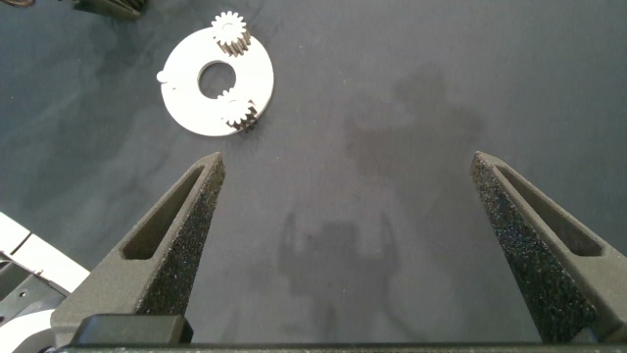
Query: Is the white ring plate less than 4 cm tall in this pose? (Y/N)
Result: Y
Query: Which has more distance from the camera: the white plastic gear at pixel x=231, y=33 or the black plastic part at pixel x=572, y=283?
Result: The white plastic gear
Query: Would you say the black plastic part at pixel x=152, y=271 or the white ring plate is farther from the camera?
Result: The white ring plate
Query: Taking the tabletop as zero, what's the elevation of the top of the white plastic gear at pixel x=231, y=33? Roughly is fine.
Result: About 4 cm
